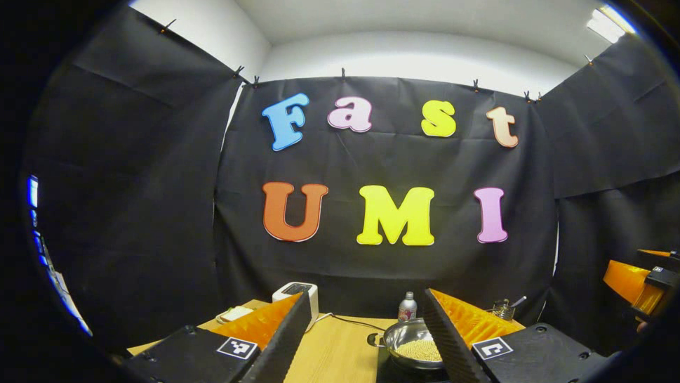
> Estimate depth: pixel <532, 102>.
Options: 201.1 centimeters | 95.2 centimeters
95.2 centimeters
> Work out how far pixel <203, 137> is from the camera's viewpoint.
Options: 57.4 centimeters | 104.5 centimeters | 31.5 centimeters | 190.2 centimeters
104.5 centimeters
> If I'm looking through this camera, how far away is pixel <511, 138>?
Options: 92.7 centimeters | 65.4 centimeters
92.7 centimeters
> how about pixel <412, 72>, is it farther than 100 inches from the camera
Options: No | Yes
No
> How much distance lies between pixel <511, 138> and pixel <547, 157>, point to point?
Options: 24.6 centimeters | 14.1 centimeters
24.6 centimeters
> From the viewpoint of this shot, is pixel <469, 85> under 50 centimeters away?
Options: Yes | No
No
